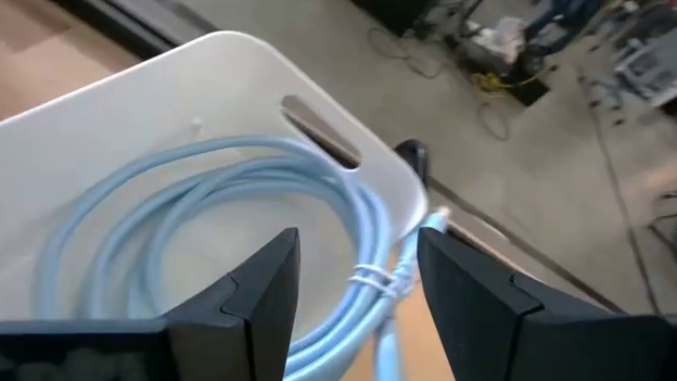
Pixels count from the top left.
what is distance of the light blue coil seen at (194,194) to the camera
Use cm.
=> It's roughly 18.2 centimetres from the lens.
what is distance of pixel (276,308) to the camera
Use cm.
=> It's roughly 7.5 centimetres from the lens.
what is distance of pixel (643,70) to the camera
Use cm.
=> It's roughly 384.3 centimetres from the lens.
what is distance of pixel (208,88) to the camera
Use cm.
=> It's roughly 17.9 centimetres from the lens.
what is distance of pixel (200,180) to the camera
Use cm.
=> It's roughly 18.6 centimetres from the lens.
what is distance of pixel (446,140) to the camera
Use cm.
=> It's roughly 212.7 centimetres from the lens.
